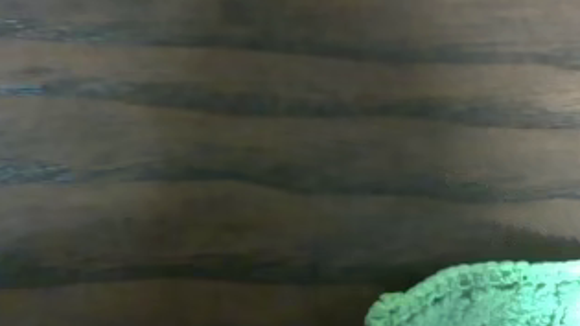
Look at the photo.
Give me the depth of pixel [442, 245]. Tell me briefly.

About 100mm from the camera.

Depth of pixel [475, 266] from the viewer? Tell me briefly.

About 97mm from the camera.

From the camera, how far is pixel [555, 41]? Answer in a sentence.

Its depth is about 109mm.

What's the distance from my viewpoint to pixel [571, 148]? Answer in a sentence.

That's 107mm.

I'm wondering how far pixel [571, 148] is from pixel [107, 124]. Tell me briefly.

Best guess: 80mm.

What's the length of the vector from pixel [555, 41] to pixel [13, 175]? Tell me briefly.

About 94mm.

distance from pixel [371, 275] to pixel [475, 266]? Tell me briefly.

Just about 18mm.

